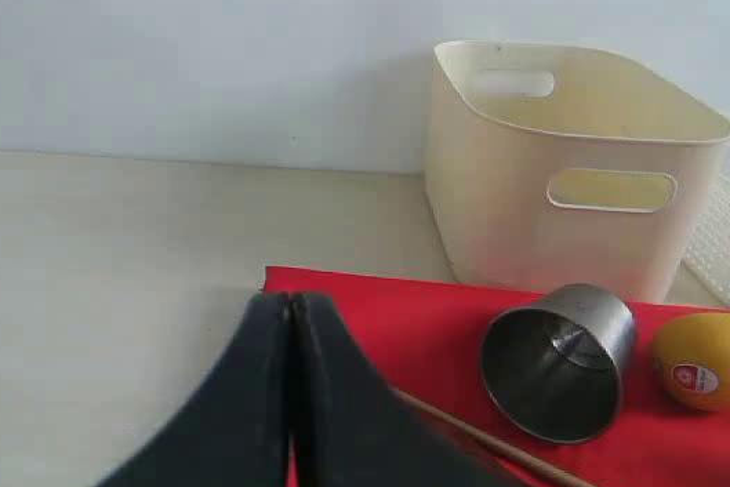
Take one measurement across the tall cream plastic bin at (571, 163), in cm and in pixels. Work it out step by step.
Real span ≈ 22.6 cm
Opposite edges: (426, 156), (708, 183)
Span in the image = √((708 − 426)² + (183 − 156)²) = 283 px
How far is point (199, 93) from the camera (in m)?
0.665
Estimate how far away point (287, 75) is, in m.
0.652
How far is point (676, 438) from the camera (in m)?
0.368
